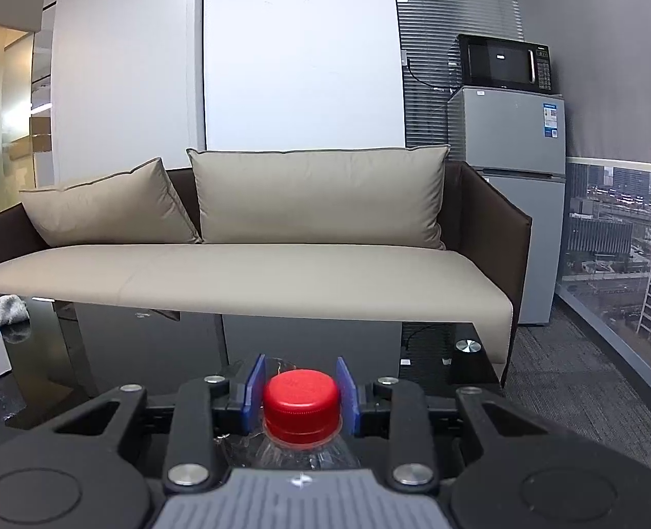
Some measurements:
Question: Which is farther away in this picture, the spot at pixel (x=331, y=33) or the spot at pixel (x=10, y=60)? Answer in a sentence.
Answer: Of the spot at pixel (x=331, y=33) and the spot at pixel (x=10, y=60), the more remote from the camera is the spot at pixel (x=10, y=60).

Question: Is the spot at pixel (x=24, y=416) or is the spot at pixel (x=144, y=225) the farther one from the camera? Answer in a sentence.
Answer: Seen from the camera, of the spot at pixel (x=24, y=416) and the spot at pixel (x=144, y=225) the further one is the spot at pixel (x=144, y=225).

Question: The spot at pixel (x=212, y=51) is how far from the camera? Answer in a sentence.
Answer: The spot at pixel (x=212, y=51) appears at a camera distance of 1.59 m.

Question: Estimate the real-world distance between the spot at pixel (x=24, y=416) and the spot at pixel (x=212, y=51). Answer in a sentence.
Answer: From the spot at pixel (x=24, y=416) to the spot at pixel (x=212, y=51) it is 1.76 m.

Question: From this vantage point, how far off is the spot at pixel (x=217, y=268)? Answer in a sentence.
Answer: The depth of the spot at pixel (x=217, y=268) is 1.06 m.

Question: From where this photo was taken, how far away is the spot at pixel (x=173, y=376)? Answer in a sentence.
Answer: The camera sees the spot at pixel (x=173, y=376) at a depth of 0.49 m.

